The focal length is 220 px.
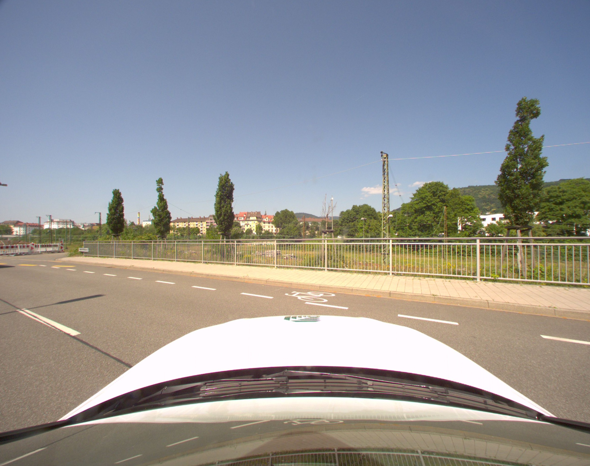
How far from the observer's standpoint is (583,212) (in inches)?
2143

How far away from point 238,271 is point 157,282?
2933mm

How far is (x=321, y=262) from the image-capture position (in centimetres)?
1071

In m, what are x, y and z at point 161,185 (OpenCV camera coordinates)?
(-10.80, -3.57, 17.35)

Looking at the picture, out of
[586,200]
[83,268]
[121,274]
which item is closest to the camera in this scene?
[121,274]

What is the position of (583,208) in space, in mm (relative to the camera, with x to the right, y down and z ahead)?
(71473, -5668, 55529)

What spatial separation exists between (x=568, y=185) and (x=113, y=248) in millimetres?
96597

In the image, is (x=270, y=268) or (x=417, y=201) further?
(x=417, y=201)

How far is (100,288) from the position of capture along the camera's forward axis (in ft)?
22.7

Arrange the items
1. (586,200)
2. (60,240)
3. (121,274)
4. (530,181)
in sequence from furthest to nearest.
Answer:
(586,200)
(60,240)
(121,274)
(530,181)

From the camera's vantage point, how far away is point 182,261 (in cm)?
1417

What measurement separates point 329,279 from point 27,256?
30.6 metres

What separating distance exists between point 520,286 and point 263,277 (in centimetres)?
749

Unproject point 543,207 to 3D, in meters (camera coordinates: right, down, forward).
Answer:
(67.64, -6.71, 61.07)

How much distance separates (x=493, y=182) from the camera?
26.6ft

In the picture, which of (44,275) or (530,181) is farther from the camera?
(44,275)

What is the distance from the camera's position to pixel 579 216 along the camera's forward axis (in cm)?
5568

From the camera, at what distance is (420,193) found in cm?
7891

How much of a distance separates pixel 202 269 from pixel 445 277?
9806 millimetres

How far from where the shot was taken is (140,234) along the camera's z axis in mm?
32822

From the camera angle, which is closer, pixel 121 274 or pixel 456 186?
pixel 121 274

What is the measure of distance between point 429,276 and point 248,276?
6.58m

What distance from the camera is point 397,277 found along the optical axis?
7298 mm
